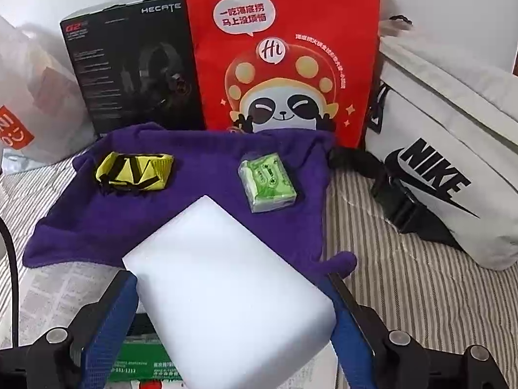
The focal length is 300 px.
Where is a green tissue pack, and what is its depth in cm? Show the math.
Pixel: (269, 190)
Endpoints: (244, 190), (287, 175)
Size in pixels = √((287 − 244)² + (190 − 175)²) = 46 px
Actual size ≈ 5.4 cm
Depth = focal length × actual size / size in pixels = 300 × 5.4 / 46 = 35.2 cm
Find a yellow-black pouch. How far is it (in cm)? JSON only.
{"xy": [125, 172], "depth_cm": 40.9}
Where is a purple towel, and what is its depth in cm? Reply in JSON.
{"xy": [90, 226], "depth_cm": 36.5}
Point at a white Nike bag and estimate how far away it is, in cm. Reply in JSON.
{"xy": [462, 130], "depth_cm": 24.2}
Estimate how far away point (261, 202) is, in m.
0.342
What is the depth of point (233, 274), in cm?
10.1
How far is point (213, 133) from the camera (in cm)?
42.1
